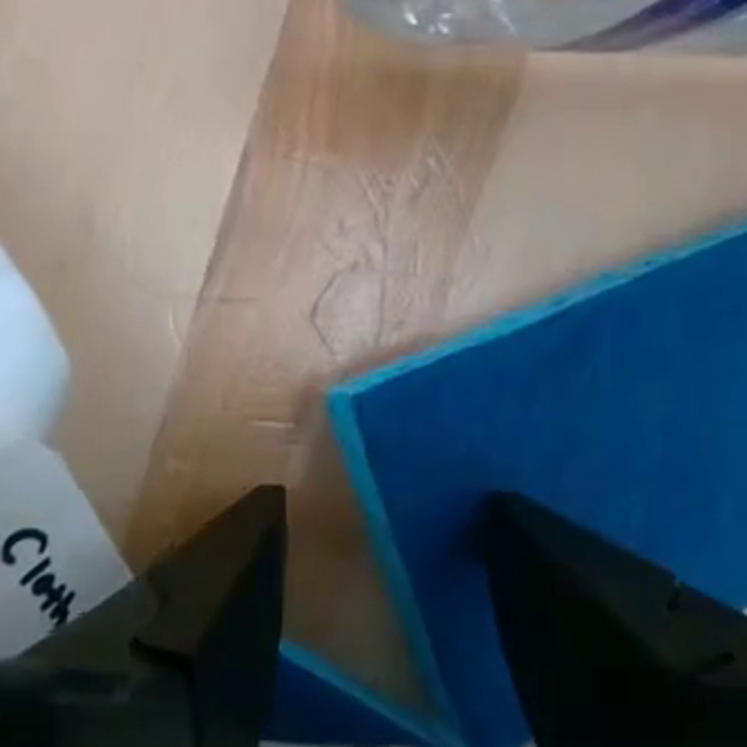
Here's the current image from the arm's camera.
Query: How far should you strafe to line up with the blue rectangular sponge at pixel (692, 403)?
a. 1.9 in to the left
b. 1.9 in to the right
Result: b
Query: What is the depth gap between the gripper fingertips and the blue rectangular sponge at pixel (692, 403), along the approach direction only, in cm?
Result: 1.0 cm
